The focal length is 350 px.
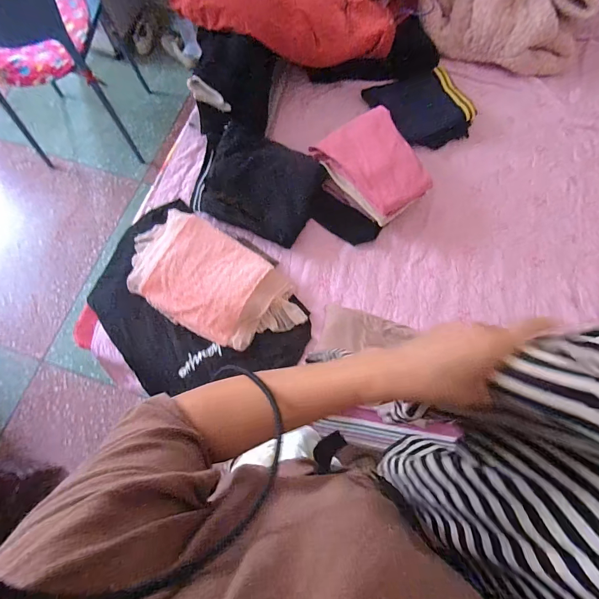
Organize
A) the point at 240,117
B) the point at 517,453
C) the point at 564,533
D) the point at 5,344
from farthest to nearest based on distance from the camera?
the point at 5,344
the point at 240,117
the point at 517,453
the point at 564,533

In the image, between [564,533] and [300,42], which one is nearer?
[564,533]

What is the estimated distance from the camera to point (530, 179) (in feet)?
3.395

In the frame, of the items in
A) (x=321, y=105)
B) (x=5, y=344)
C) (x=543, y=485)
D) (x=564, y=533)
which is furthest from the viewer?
(x=5, y=344)

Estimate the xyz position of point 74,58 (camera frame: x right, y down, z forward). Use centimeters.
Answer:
(-77.8, -83.2, 119.5)

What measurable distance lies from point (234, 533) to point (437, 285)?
848 millimetres

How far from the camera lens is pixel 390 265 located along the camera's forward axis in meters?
0.942

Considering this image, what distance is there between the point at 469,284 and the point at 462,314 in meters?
0.094

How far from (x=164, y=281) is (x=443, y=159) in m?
0.891

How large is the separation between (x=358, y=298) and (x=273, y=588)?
0.780m

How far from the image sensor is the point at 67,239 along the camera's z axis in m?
1.455

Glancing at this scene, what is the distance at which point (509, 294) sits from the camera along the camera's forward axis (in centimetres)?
92.8

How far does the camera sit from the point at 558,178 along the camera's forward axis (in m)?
1.037

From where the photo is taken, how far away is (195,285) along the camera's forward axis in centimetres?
85.7

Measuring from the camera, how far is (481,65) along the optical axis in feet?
3.758

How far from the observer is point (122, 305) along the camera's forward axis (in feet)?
2.870

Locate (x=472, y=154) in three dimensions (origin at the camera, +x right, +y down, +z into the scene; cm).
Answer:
(53.4, -44.7, 106.7)

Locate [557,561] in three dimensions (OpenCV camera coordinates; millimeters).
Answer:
(207, 210, 277)

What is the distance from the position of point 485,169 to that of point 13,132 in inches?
82.80

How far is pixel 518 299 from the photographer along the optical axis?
0.924 m

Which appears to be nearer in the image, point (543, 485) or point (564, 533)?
point (564, 533)

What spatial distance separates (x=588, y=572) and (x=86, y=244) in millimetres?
1681

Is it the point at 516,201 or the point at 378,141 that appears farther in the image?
the point at 516,201
